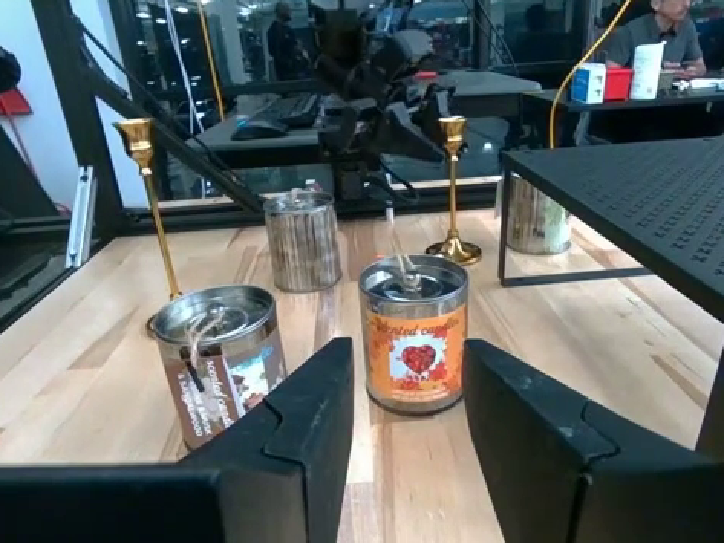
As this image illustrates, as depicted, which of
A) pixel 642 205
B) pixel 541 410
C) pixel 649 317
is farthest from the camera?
pixel 649 317

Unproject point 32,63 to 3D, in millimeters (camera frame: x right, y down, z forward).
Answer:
(-2069, -1309, 3132)

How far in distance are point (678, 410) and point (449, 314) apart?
6.84 inches

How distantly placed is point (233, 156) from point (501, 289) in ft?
2.42

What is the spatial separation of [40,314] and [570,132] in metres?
2.59

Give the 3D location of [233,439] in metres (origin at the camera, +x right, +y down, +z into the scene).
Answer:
(-0.016, 0.022, 0.064)

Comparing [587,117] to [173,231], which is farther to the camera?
[587,117]

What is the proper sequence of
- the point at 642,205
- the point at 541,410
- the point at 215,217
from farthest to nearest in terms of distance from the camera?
1. the point at 215,217
2. the point at 642,205
3. the point at 541,410

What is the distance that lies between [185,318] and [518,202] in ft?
1.34

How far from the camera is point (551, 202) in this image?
55.8 centimetres

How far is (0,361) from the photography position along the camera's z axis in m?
0.47

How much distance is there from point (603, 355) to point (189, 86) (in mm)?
3740

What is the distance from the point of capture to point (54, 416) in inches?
14.98

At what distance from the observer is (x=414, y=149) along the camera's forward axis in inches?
21.39

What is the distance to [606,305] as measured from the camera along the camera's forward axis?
1.543 ft

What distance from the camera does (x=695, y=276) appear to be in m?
0.21

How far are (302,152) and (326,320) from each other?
0.65 metres

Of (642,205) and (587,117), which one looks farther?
(587,117)

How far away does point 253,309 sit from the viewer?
12.71 inches

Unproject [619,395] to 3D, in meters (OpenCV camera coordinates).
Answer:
(0.184, 0.089, 0.352)

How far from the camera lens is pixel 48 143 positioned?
3.31 m

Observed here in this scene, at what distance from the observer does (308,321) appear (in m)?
0.49

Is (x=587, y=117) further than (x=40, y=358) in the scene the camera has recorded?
Yes
